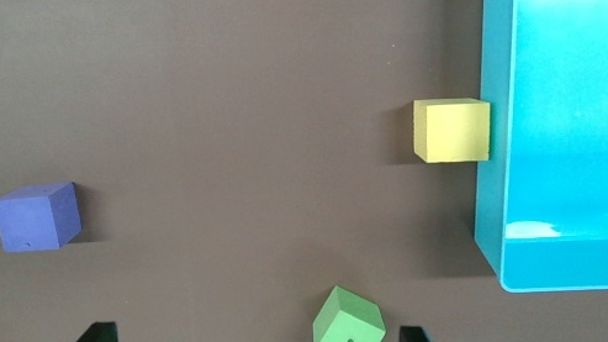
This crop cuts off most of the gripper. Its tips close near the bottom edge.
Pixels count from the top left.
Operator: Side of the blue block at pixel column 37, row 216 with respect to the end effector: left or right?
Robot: Left.
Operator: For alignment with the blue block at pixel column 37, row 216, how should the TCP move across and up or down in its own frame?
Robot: Left 262 mm, down 39 mm.
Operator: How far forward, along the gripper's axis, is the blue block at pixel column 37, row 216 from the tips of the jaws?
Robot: About 347 mm.
